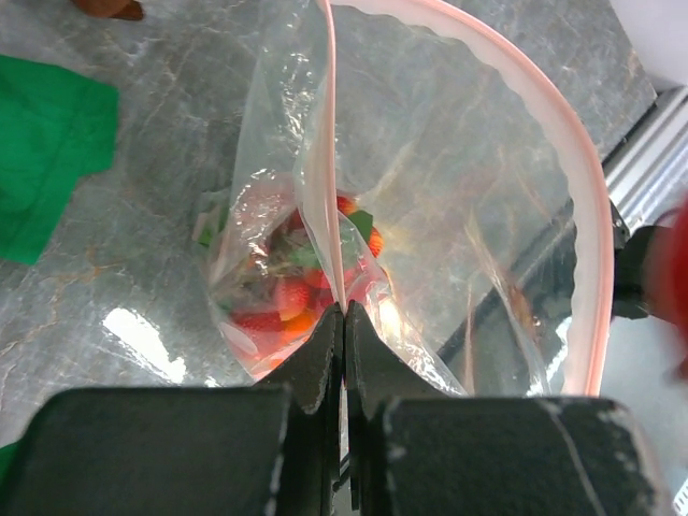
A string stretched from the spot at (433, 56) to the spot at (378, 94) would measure 9 cm.
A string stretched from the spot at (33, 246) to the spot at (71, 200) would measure 4 cm.
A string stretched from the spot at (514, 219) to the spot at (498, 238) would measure 3 cm.
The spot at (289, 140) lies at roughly 43 cm from the camera.
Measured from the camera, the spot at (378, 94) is 44 cm away.
